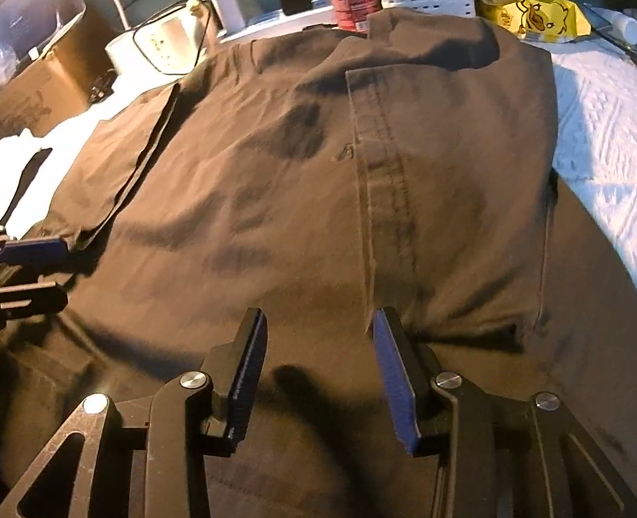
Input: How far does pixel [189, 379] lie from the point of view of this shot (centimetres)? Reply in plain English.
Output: Roughly 7.9 cm from the viewpoint.
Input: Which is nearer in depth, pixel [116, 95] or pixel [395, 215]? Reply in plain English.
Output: Closer: pixel [395, 215]
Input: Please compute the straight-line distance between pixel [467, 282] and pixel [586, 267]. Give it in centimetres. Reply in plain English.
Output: ~5.5 cm
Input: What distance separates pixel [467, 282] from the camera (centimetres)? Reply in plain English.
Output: Estimated at 13.3 cm.
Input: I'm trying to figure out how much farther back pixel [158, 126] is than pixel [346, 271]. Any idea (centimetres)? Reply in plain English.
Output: 11.7 cm farther.
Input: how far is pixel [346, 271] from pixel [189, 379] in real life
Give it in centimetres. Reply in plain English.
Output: About 9.2 cm, straight-line.
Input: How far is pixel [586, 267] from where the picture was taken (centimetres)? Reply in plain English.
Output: I'd estimate 11.0 cm.
